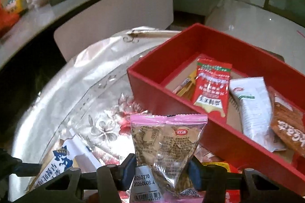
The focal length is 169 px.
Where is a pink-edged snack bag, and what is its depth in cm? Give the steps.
Pixel: (166, 140)
Opposite edges: (168, 116), (169, 201)
Size in pixels = √((169 - 168)² + (201 - 116)²) = 85 px
True size ≈ 7.1 cm
Distance = focal length · true size / size in pixels = 169 · 7.1 / 85 = 14.1 cm
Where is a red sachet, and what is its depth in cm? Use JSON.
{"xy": [212, 86], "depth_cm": 25.1}
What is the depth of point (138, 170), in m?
0.129
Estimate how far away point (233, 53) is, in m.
0.279
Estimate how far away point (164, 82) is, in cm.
28.8
